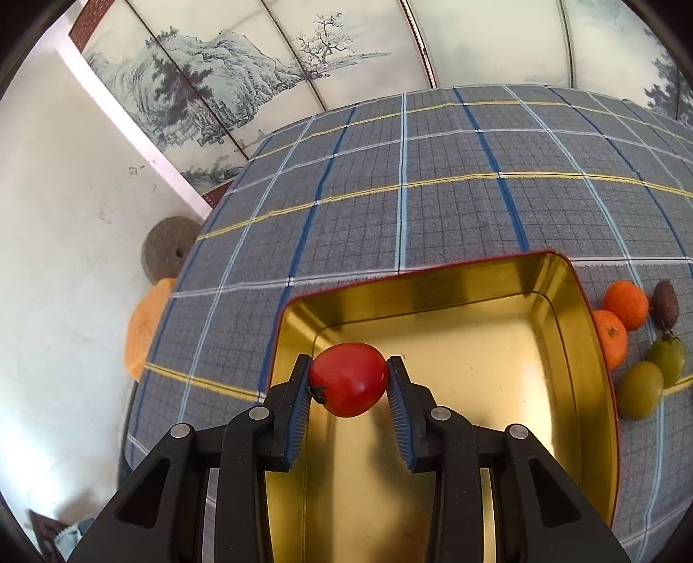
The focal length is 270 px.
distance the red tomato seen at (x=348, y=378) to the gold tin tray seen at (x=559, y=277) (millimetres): 128
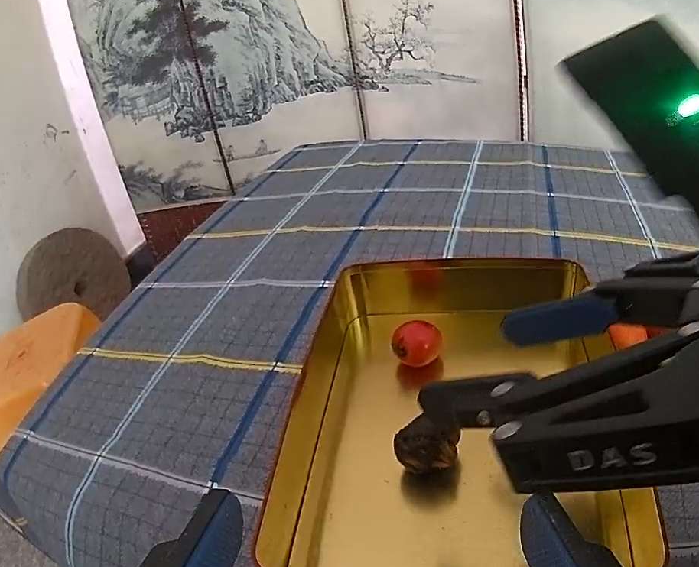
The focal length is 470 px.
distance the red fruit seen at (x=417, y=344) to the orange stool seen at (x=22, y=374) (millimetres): 765
